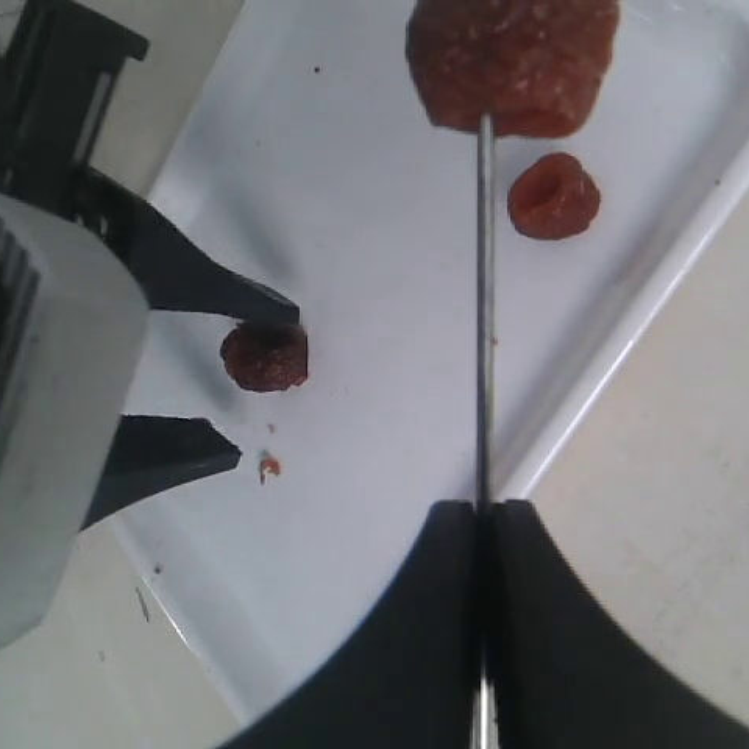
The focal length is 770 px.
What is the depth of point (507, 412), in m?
0.212
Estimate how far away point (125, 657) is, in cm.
29.0
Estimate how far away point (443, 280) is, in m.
0.226
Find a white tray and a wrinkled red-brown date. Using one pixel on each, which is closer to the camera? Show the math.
White tray: at (315, 180), depth ≈ 25.5 cm
Wrinkled red-brown date: at (520, 61), depth ≈ 9.8 cm
Depths: 9.8 < 25.5
Closer to the camera: wrinkled red-brown date
